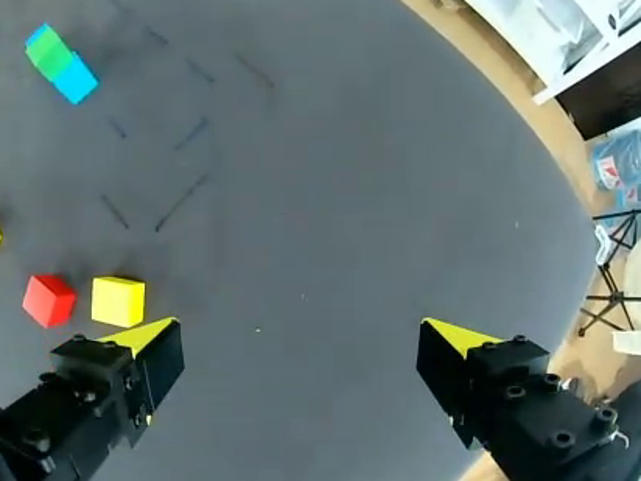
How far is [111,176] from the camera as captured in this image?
220mm

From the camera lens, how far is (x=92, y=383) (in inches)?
2.32

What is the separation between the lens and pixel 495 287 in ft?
0.878

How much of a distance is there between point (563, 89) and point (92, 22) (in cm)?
158.7

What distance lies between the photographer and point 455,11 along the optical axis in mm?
1121

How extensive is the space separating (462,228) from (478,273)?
4.3cm

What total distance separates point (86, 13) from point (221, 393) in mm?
394

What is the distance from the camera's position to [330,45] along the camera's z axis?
0.256 meters

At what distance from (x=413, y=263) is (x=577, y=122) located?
5.350ft

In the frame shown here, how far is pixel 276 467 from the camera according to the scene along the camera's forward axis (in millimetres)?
227

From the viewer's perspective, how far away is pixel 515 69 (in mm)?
1152

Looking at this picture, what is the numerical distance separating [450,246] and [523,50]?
4.387 ft

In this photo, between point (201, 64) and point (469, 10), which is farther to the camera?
point (469, 10)

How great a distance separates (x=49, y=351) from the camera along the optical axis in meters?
0.201

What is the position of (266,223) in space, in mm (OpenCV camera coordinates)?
(-39, -12, 239)

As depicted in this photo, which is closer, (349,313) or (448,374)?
(448,374)

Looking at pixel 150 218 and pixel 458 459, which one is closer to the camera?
pixel 150 218

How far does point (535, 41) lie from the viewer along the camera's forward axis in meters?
0.977

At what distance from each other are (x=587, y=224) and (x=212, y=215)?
40.2 cm

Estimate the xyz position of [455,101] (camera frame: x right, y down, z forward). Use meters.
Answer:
(0.129, -0.128, 0.273)

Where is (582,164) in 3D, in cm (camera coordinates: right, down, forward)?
(127.1, -32.8, 118.2)

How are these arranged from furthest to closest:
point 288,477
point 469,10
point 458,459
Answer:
point 469,10 > point 458,459 > point 288,477

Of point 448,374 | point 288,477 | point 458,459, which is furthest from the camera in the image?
point 458,459
